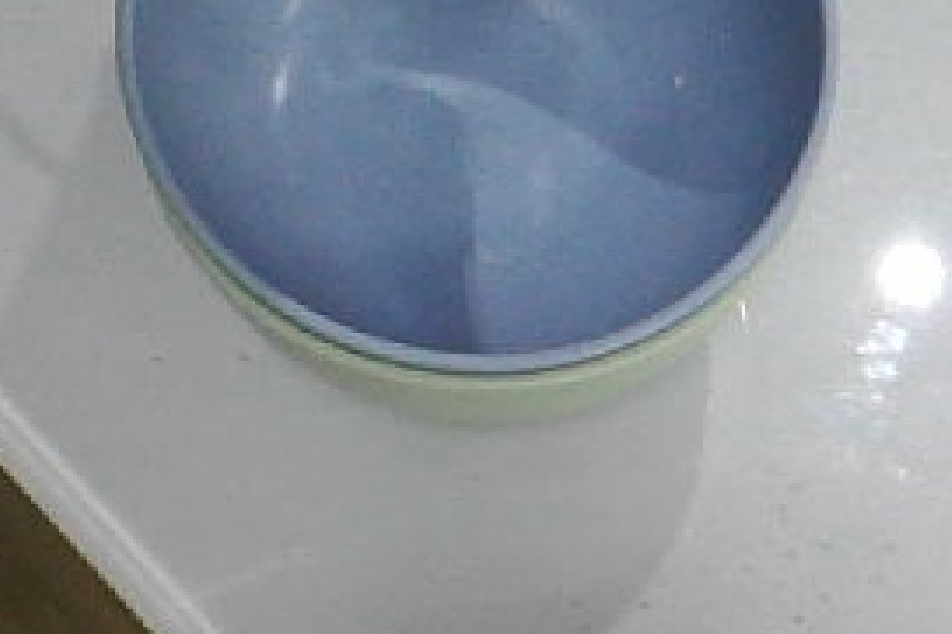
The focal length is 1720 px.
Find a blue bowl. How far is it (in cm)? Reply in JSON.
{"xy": [460, 148], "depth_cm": 38.0}
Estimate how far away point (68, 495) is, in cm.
36.6
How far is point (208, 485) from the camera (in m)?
0.367
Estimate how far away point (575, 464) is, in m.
0.372
